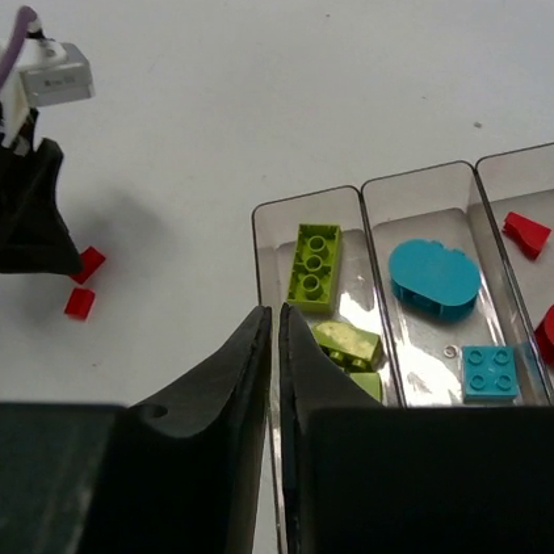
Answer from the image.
### Which would be the incorrect pick if the instruction was 'take the one on the right in this view', the small red lego located at (529, 234) or the yellow-green lego located at (314, 278)?
the yellow-green lego

### Viewing this photo the right way up, on which side of the yellow-green lego located at (314, 278) does the small red lego located at (529, 234) appear: left or right?
right

